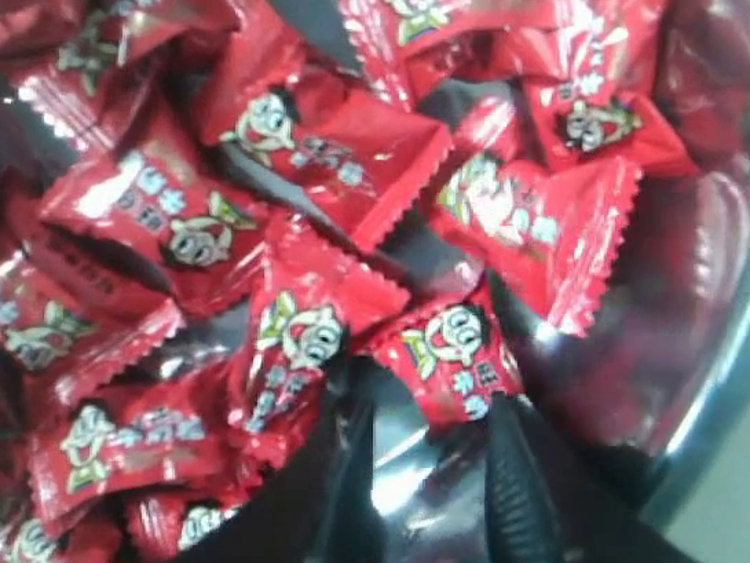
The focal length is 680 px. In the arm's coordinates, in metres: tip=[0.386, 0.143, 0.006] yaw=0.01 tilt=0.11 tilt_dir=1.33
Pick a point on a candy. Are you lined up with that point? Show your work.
Candy: at (147, 198)
Going straight down, the gripper lands at: (434, 430)
Error right in the picture: about -0.049 m
Error up in the picture: about 0.041 m
Picture right, in the arm's axes = (cos(yaw), sin(yaw)) = (cos(0.01), sin(0.01)) = (1.000, 0.010)
Picture up, in the arm's axes = (-sin(yaw), cos(yaw)) = (-0.010, 1.000)
Move = error right * picture right + error up * picture up = -0.049 * (1.000, 0.010) + 0.041 * (-0.010, 1.000) = (-0.049, 0.041) m
Goal = tip + move = (0.386, 0.143) + (-0.049, 0.041) = (0.337, 0.184) m
Length of the move = sqrt((-0.049)^2 + 0.041^2) = 0.064 m
Lined up (within 0.02 m)? 0.064 >= 0.02, so no
